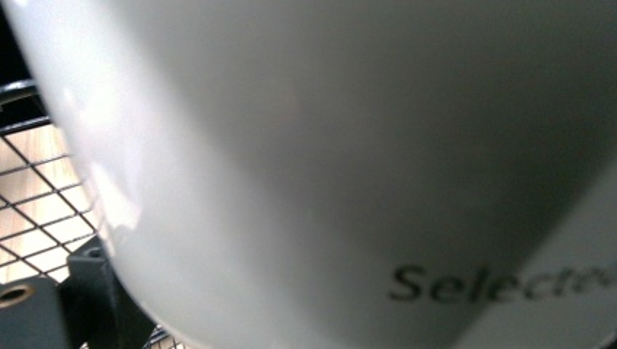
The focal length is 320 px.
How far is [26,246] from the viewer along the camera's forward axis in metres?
0.24

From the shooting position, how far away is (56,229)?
252 millimetres

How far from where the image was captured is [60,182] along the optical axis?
0.948ft

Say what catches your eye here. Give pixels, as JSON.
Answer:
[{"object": "tumbler", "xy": [328, 146]}]

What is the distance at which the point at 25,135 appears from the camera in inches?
13.16

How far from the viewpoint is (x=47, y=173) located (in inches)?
11.69
